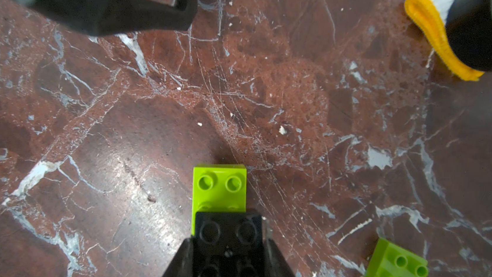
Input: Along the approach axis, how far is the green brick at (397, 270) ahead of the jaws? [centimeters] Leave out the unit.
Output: 2.6
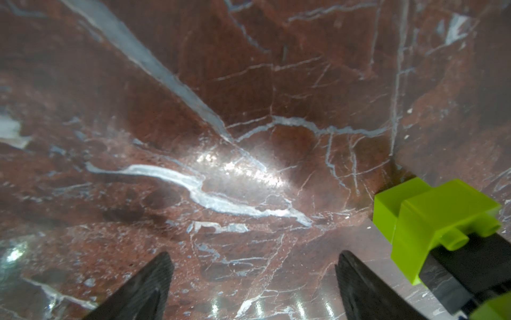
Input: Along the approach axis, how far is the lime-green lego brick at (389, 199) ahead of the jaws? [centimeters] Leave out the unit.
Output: 3.2
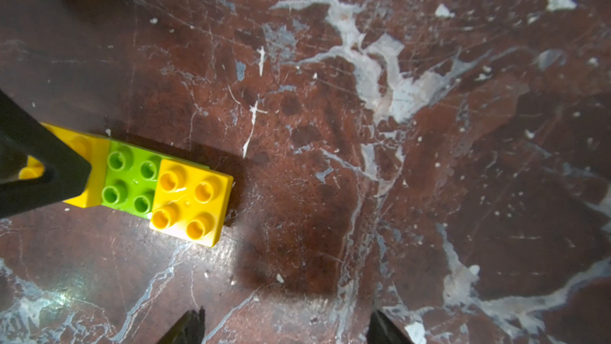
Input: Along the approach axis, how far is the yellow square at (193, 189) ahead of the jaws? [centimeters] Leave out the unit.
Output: 2.8
